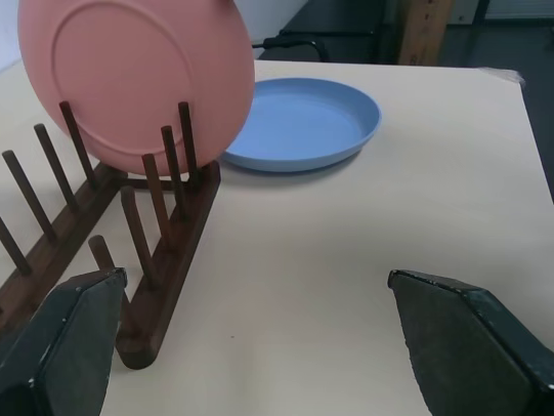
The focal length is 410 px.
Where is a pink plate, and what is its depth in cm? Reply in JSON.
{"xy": [125, 60], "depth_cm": 27.5}
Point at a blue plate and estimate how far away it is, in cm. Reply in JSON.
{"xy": [306, 123], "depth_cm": 43.4}
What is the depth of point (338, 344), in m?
0.239
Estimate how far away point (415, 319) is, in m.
0.094
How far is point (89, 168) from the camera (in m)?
0.345
